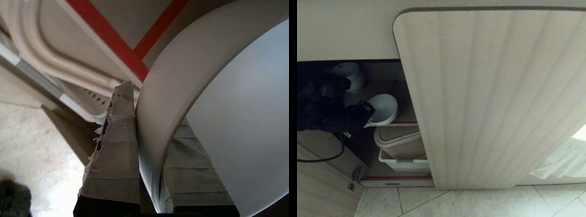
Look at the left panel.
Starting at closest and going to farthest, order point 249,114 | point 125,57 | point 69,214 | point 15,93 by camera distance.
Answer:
1. point 125,57
2. point 249,114
3. point 15,93
4. point 69,214

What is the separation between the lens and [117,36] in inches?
5.39

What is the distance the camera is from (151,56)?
15.6 cm

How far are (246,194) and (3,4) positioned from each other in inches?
9.61

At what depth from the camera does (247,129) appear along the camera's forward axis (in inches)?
8.14

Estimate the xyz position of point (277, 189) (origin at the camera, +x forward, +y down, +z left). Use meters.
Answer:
(0.201, 0.063, -0.102)

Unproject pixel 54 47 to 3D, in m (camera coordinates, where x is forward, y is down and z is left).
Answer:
(0.212, -0.054, 0.079)

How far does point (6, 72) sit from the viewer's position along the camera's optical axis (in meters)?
0.447

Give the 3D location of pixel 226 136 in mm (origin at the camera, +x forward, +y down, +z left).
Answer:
(203, 23, -65)

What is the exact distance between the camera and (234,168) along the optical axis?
20.1 cm

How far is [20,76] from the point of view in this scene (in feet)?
1.527

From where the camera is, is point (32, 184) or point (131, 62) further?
point (32, 184)

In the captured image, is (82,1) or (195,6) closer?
(82,1)

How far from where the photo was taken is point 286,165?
20.7 centimetres

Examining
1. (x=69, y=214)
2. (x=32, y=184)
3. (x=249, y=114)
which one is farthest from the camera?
(x=69, y=214)

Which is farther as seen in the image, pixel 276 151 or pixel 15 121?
pixel 15 121

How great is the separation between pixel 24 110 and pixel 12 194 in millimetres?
202

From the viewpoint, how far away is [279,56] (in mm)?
171

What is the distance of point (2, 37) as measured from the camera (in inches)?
11.19

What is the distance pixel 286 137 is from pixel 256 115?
1.18 inches

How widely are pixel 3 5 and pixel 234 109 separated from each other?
20.4 cm

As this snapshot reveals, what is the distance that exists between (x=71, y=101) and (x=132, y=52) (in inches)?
9.63

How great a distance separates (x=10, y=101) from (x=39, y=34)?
43.6cm
